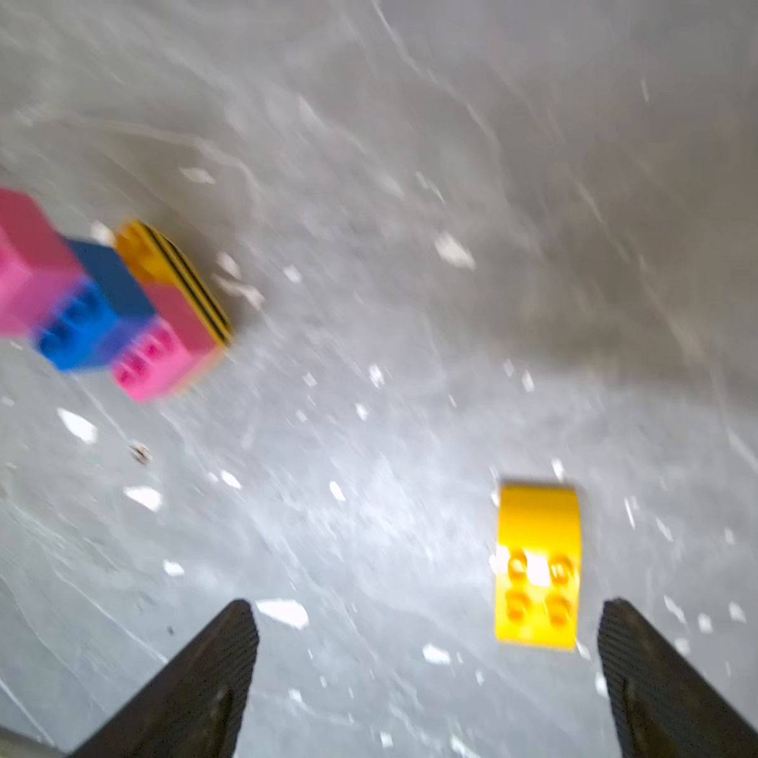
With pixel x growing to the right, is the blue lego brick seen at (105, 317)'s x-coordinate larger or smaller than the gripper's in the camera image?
Smaller
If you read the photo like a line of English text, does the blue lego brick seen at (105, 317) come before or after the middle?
Before
